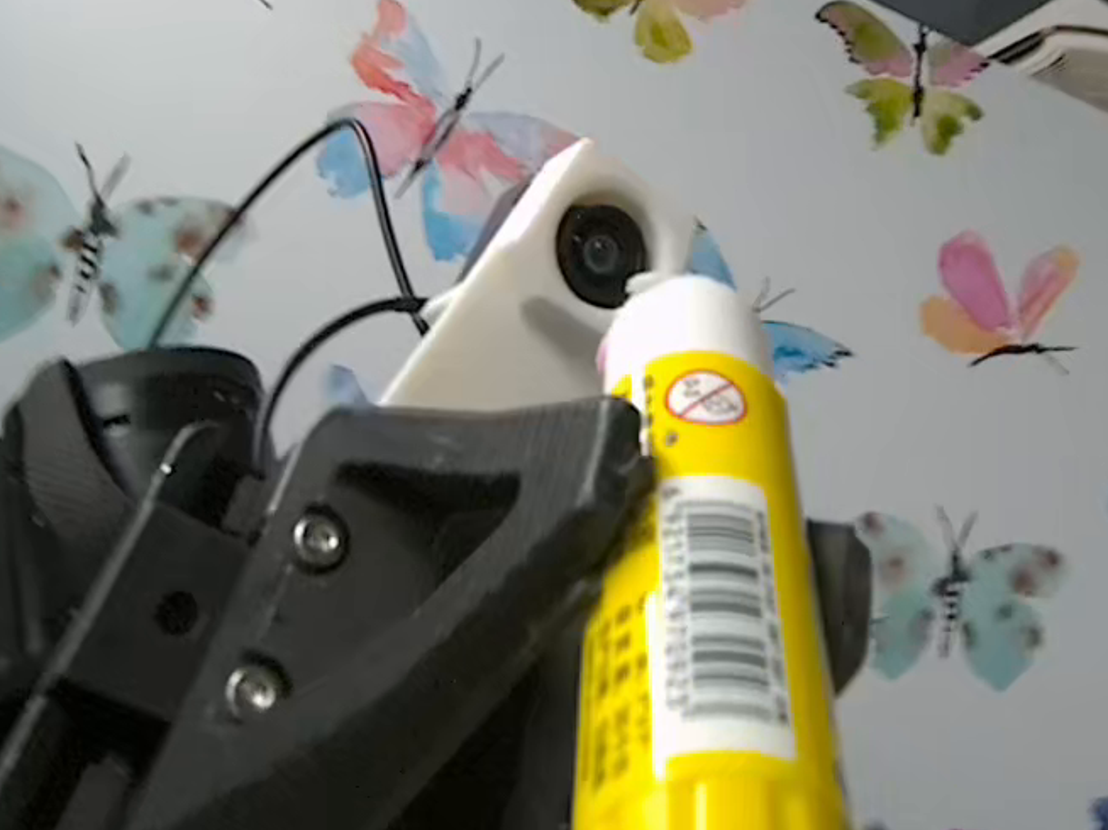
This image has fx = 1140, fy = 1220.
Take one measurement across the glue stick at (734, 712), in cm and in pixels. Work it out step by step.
Physical size ~ 2.2 cm
Opposite edges: (580, 717), (830, 709)
Apparent size = sqrt((830 - 580)**2 + (717 - 709)**2) = 250 px
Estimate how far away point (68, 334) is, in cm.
61.1
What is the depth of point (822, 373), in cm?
73.4
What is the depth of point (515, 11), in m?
0.70
